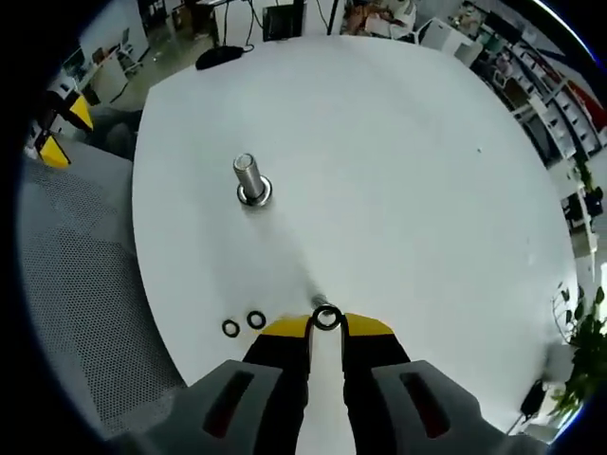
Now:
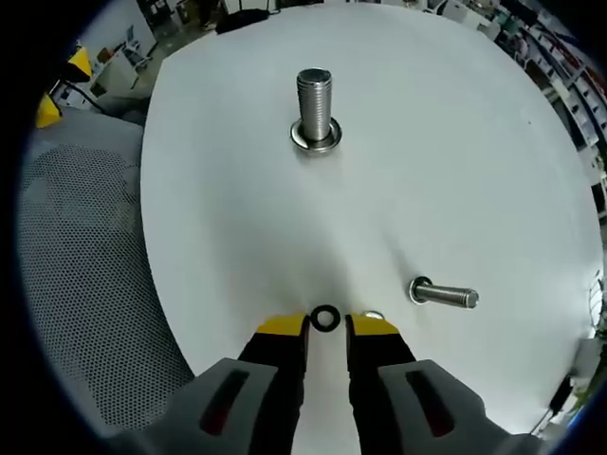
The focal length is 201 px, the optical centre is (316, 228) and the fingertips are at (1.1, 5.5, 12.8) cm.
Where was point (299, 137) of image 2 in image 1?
[242, 194]
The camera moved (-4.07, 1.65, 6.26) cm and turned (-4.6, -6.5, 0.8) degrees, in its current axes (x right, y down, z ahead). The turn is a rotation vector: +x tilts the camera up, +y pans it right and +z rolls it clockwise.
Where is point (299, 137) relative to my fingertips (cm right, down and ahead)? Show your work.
In image 1: (242, 194)
Lens distortion: too large to triangulate
Depth by eye: about 13.4 cm
Right of the camera: about -1.3 cm
Down from the camera: about -6.5 cm
Offset = (right, down, depth) - fingertips = (-1.3, -6.5, 13.4) - (1.1, 5.5, 12.8) = (-2.4, -12.0, 0.6) cm
Between the fingers? no
